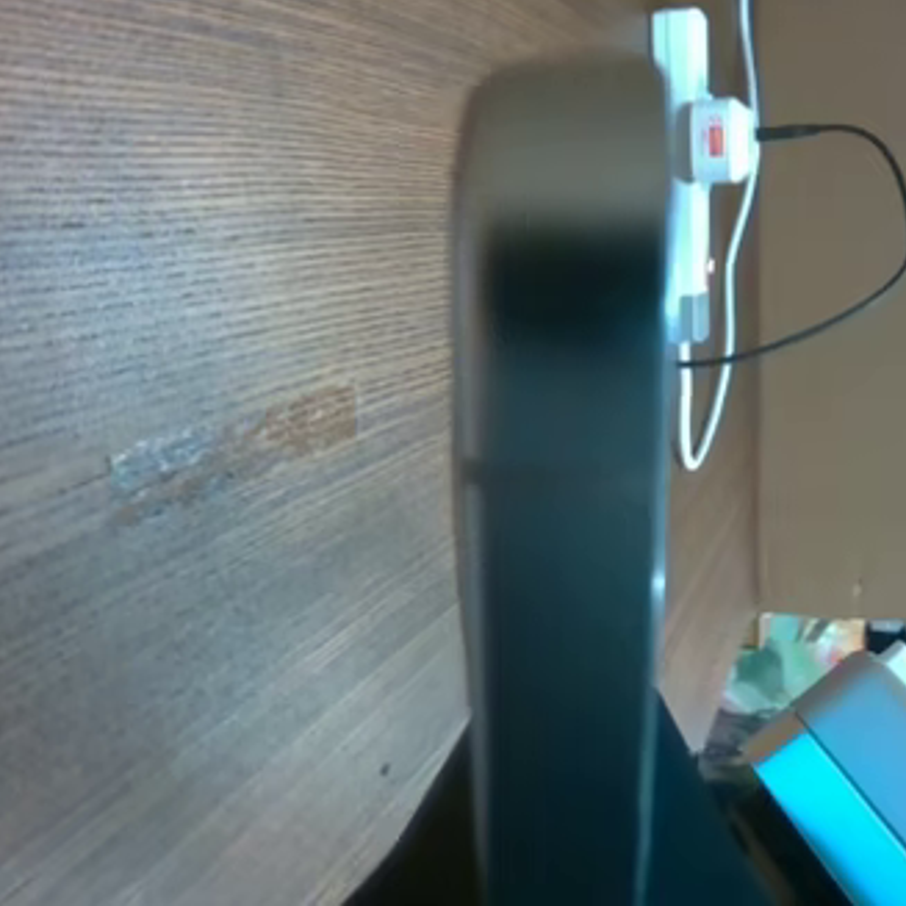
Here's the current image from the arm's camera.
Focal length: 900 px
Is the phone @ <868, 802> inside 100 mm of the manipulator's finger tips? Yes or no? Yes
